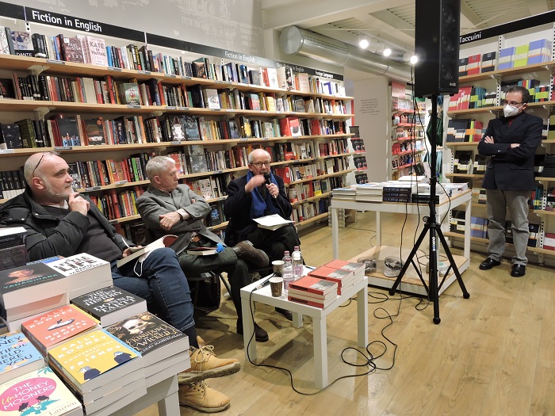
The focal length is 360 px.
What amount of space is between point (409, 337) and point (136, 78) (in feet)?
10.00

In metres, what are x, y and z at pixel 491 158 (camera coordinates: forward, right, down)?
(3.56, 2.10, -0.48)

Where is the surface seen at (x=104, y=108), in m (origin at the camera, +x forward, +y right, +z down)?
(2.98, -1.42, -0.82)

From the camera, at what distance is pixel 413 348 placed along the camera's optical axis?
2.31m

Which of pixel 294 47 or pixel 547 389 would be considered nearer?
pixel 547 389

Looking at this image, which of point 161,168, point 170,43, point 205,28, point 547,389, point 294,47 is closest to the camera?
point 547,389

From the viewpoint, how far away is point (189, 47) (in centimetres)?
374

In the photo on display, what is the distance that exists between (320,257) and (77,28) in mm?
3193

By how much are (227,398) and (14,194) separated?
2.07 metres

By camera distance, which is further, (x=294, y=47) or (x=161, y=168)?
(x=294, y=47)

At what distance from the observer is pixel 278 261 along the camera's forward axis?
7.57 feet

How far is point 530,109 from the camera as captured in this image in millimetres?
3719

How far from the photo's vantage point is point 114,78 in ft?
10.4

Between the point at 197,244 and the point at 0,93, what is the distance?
1712 millimetres

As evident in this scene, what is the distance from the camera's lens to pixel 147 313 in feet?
4.10

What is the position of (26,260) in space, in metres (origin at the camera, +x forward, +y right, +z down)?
(1.44, -0.99, 0.21)

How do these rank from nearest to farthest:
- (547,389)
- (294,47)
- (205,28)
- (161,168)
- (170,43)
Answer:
(547,389)
(161,168)
(170,43)
(205,28)
(294,47)

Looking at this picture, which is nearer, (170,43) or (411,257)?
(411,257)

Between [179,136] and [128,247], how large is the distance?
1.60 metres

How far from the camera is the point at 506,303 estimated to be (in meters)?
2.86

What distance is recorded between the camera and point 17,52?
253 cm

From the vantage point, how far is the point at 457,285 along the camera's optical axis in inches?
128

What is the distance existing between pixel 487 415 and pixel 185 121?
330 centimetres
